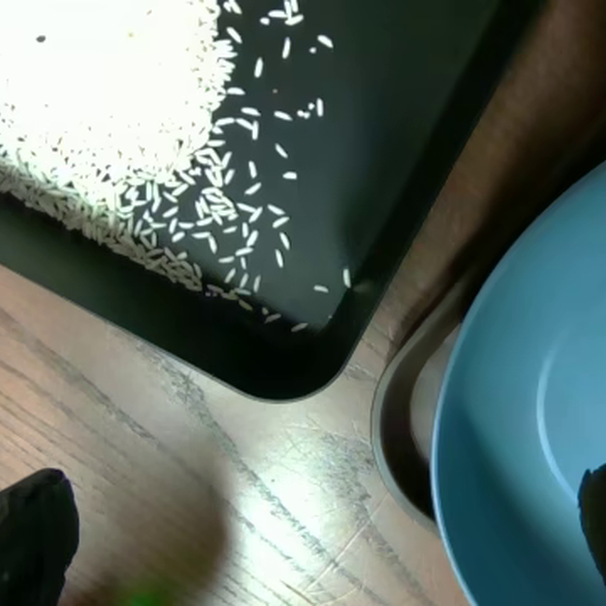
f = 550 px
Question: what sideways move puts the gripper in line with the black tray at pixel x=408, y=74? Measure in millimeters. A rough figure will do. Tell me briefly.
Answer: 29 mm right, approximately.

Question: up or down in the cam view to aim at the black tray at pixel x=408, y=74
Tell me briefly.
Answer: Up from the camera's view.

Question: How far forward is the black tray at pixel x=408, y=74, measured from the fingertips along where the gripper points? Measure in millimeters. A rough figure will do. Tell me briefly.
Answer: 130 mm or so.

